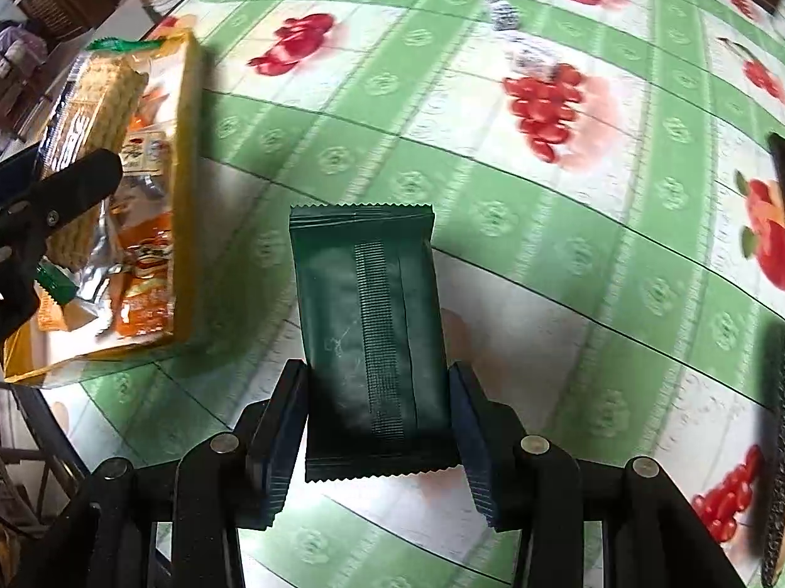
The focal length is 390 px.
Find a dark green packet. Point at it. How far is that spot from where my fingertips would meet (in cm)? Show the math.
Where the fingertips would meet: pixel (378, 375), depth: about 12.9 cm
Dark green packet: pixel (379, 418), depth: about 11.5 cm
Forward = object depth - fingertip depth = 11.5 - 12.9 = -1.4 cm
Right of the fingertips: about 0.0 cm
Down from the fingertips: about 1.0 cm
Straight-line distance = sqrt(forward^2 + right^2 + down^2) = sqrt((-1.4)^2 + 0.0^2 + 1.0^2) = 1.7 cm
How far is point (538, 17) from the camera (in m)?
0.247
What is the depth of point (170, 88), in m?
0.301
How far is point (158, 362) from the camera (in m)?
0.207
